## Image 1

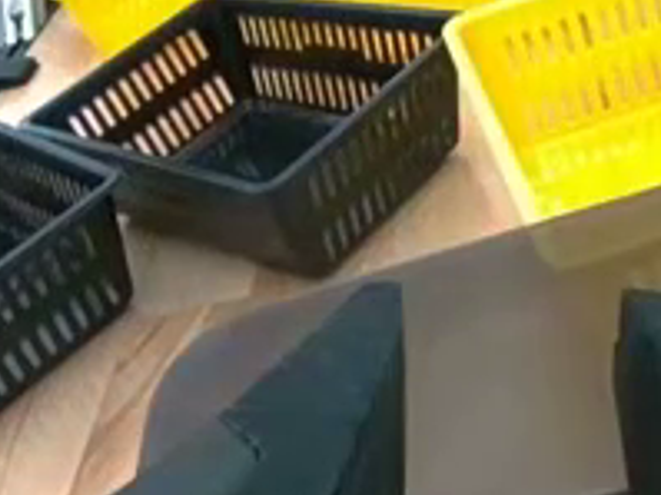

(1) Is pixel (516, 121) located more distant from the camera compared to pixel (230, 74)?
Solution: no
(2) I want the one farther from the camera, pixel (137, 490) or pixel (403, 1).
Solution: Pixel (403, 1), it's more distant.
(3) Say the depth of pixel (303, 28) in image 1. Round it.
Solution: Somewhere near 46 cm.
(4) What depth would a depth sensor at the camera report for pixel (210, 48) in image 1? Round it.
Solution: It's roughly 50 cm from the lens.
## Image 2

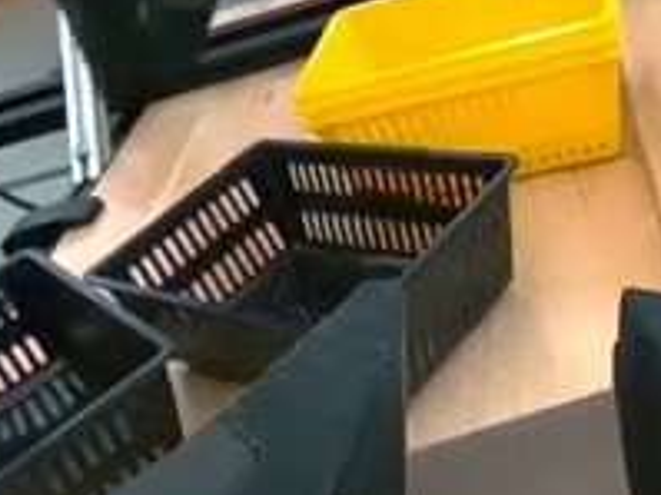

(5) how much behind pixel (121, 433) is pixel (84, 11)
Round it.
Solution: Roughly 8 cm farther from the camera.
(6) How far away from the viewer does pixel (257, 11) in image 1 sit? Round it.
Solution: Around 47 cm.
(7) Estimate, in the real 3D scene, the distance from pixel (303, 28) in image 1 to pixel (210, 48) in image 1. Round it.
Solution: 6 cm
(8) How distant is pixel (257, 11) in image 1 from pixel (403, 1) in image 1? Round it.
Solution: About 7 cm.
